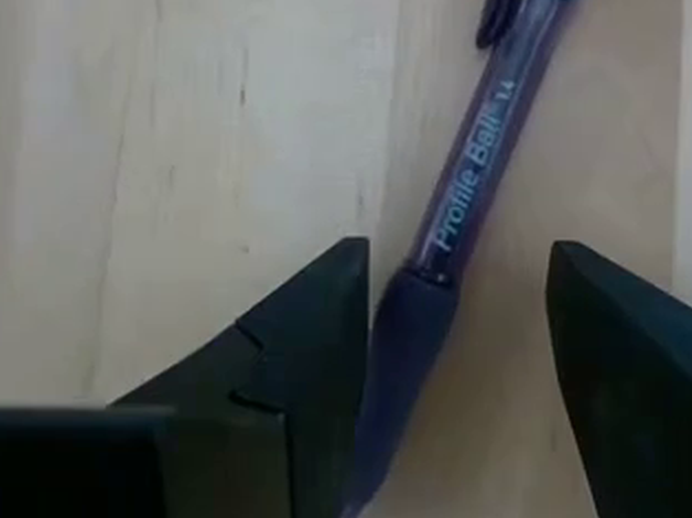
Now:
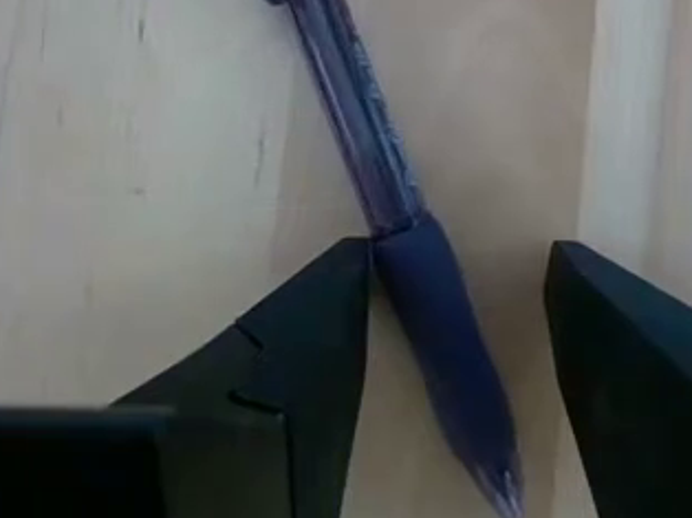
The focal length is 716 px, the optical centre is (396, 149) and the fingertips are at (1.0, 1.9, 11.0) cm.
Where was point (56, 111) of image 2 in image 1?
[167, 173]
